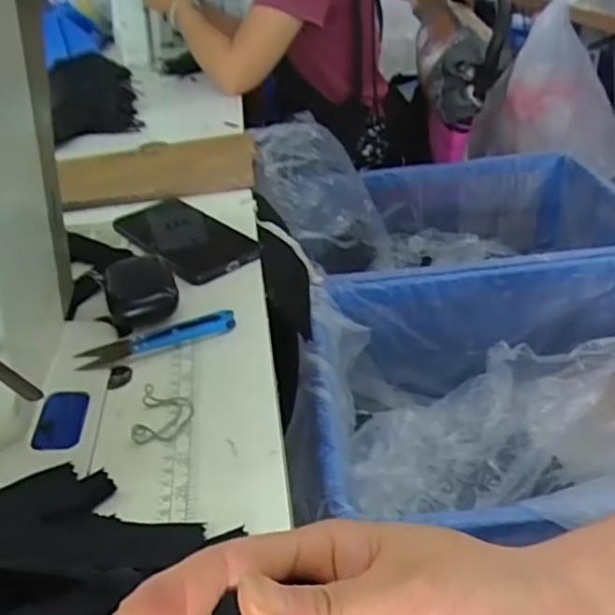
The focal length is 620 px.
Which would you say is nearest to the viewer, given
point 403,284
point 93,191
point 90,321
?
point 90,321

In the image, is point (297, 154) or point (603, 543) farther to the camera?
point (297, 154)

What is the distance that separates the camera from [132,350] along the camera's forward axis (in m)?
0.447

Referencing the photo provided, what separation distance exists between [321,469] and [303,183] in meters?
0.440

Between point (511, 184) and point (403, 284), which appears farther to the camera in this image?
point (511, 184)

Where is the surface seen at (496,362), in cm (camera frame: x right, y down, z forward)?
(21.8, 6.3, 71.9)

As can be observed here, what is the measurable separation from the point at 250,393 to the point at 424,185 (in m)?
0.900

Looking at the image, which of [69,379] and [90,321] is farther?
[90,321]

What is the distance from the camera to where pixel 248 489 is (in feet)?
1.118

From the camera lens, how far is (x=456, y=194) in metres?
1.225

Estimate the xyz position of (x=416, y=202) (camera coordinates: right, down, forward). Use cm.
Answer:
(21.4, -20.7, 122.4)

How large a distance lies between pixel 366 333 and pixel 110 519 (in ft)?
1.777

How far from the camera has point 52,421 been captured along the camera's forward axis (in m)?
0.392

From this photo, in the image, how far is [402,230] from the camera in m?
1.239

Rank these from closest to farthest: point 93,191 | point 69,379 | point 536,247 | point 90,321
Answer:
1. point 69,379
2. point 90,321
3. point 93,191
4. point 536,247

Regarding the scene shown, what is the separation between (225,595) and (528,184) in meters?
1.197

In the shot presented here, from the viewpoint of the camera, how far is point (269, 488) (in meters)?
0.339

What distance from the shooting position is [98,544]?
306mm

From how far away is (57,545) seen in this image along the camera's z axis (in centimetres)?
30.3

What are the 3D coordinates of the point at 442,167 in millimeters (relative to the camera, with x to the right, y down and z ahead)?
(262, -271, 1208)

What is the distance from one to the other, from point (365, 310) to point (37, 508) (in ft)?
1.856

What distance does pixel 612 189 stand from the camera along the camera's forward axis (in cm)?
103.6

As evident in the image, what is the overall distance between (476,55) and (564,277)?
0.506 meters
